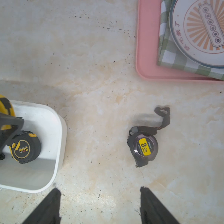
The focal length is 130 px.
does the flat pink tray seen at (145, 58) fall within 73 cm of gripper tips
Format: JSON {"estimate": true}
